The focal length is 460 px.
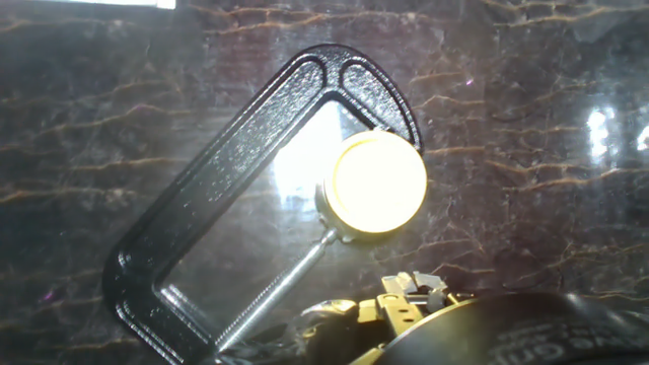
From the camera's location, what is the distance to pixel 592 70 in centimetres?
41.6

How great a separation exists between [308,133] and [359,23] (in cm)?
10.9

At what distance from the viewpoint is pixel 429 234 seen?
1.313 ft

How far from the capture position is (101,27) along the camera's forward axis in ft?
1.32

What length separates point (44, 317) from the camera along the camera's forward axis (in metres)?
0.38

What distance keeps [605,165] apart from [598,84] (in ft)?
0.24

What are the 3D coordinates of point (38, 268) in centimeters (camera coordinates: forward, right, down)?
(38.4, -24.4, 6.9)

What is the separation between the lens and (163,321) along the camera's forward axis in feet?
1.23

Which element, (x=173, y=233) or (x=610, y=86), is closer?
(x=173, y=233)

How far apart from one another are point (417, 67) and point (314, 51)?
93mm

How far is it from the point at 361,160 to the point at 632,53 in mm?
294

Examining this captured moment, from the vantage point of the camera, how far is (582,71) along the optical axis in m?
0.42

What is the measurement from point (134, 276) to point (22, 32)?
0.768 ft

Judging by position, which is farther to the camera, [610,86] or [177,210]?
[610,86]

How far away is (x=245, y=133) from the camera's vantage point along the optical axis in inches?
15.47

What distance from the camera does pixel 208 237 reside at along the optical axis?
1.286ft

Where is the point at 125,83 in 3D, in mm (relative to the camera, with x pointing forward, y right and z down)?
(399, -178, -88)

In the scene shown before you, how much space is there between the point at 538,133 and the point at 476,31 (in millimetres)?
107

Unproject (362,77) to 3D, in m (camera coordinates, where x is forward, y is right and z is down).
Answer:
(0.395, 0.027, -0.093)

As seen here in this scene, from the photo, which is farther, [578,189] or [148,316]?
[578,189]

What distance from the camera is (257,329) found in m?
0.39
